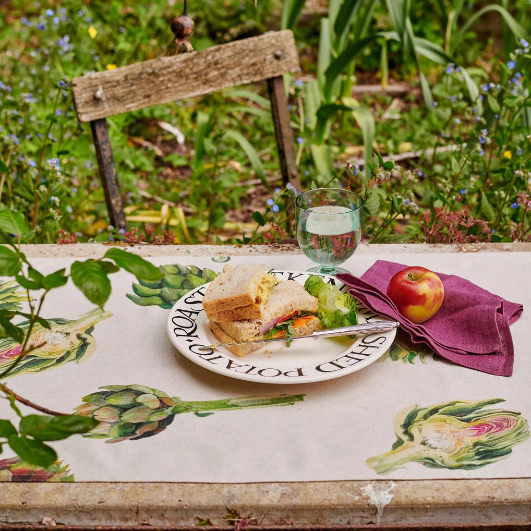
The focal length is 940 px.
**Question:** checking depth order, the weathered wood plank at pixel 183,76 or the linen napkin at pixel 453,321 nearer the camera?
1. the linen napkin 2. the weathered wood plank
**Answer:** 1

**Question:** Find the distance between the knife and the camera.
1. 107 centimeters 2. 178 centimeters 3. 296 centimeters 4. 64 centimeters
**Answer:** 1

**Question:** Let me know whether the plate at pixel 275,352 is farther from the camera than 50 centimeters.
1. No 2. Yes
**Answer:** 2

**Question:** Tell me how far into the scene the sandwich at pixel 273,321 sits, measured from the camera.
1. 109 centimeters 2. 183 centimeters
**Answer:** 1

**Question:** How far off is the spot at 68,341 from whoever took this picture?
1. 33 centimeters 2. 61 centimeters 3. 113 centimeters
**Answer:** 3

**Question:** The weathered wood plank at pixel 183,76 and the knife at pixel 322,333: distance?
1. 78 centimeters 2. 39 centimeters
**Answer:** 1

**Question:** The spot at 256,373 — depth?
1. 102 centimeters 2. 56 centimeters
**Answer:** 1

